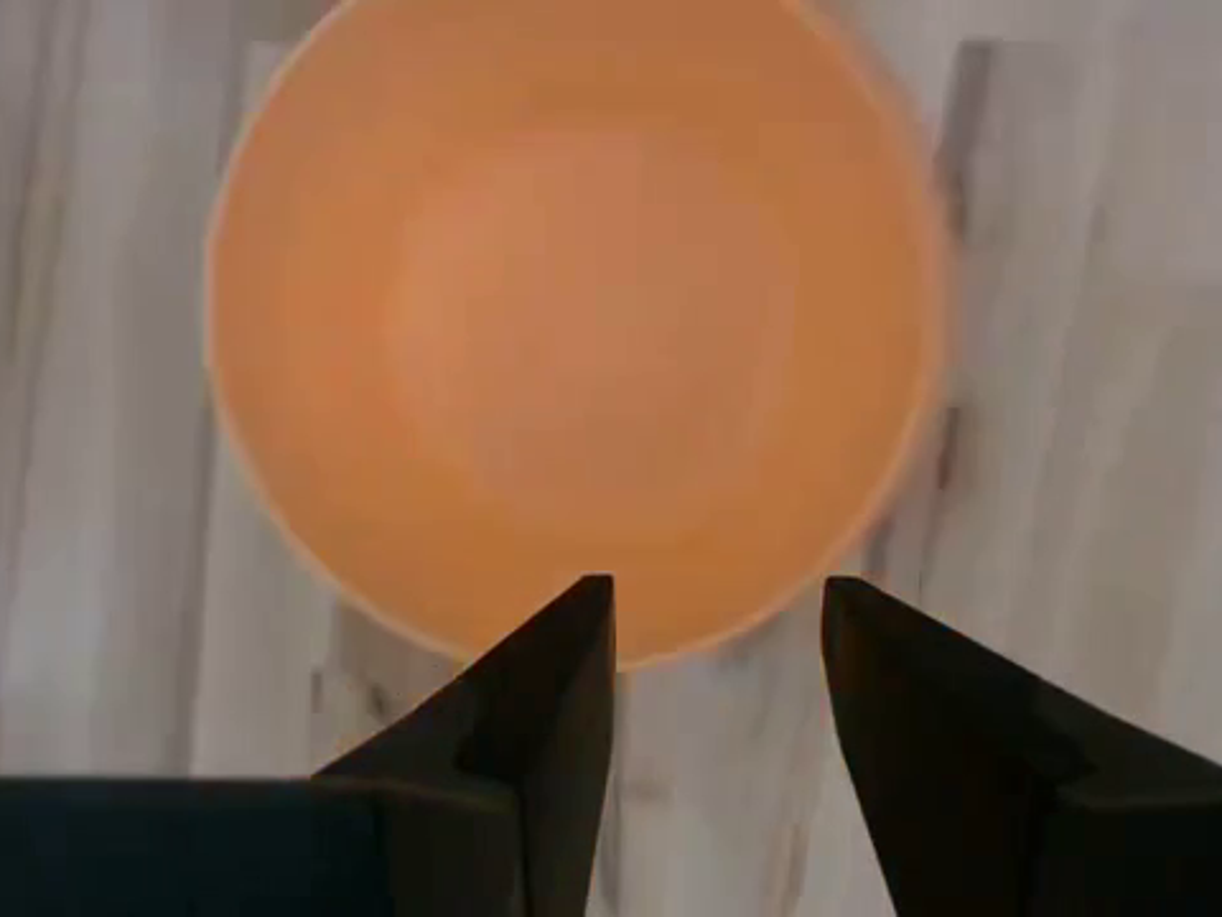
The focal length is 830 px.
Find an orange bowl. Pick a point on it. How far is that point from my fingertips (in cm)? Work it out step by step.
Where the fingertips would meet: at (721, 606), depth ≈ 10.9 cm
Orange bowl: at (574, 332), depth ≈ 25.4 cm
Ahead = object depth - fingertip depth = 25.4 - 10.9 = 14.5 cm
Right of the fingertips ≈ -3.1 cm
Down from the fingertips ≈ -5.9 cm
Distance = √(ahead² + right² + down²) = √(14.5² + (-3.1)² + (-5.9)²) = 16.0 cm
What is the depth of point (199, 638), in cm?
29.6
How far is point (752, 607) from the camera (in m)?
0.195
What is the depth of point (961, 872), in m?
0.071
